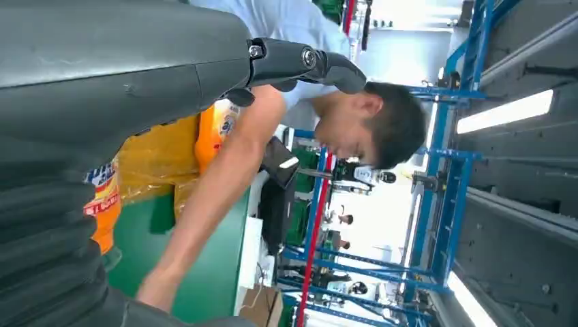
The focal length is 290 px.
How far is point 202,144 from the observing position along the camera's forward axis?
562 millimetres

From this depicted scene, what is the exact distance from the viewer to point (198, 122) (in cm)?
57.7
